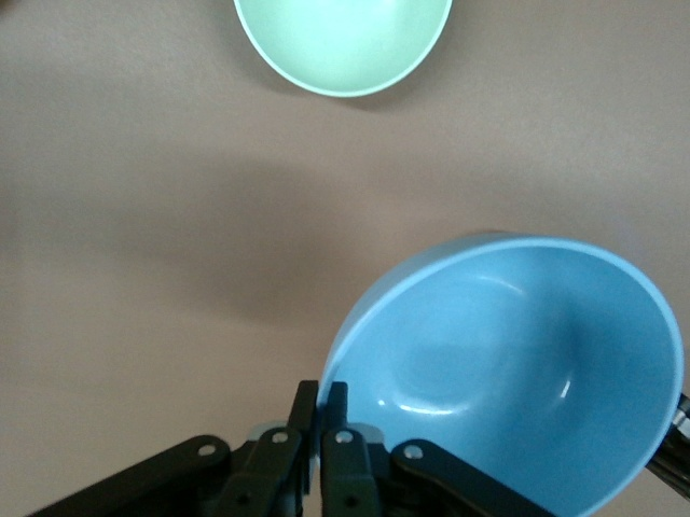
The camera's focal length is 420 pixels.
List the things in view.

A blue bowl, a mint green bowl, black gripper fingers, a dark object at the right edge and a beige surface are in view.

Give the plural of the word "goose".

Geese

please estimate depth for the paler mint bowl at 342,43

~11.7 inches

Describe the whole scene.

A black gripper reaches in from the bottom, with its fingers at the rim of a tilted, empty blue bowl. A mint green bowl is partly cut off at the top, and part of a dark object shows at the right edge. The plain beige surface behind them has soft shadows on it.

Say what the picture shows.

The picture shows a black gripper at the rim of a blue bowl above a beige surface, with a mint green bowl partly visible at the top.

distance camera the blue bowl at 516,366

~7.7 inches

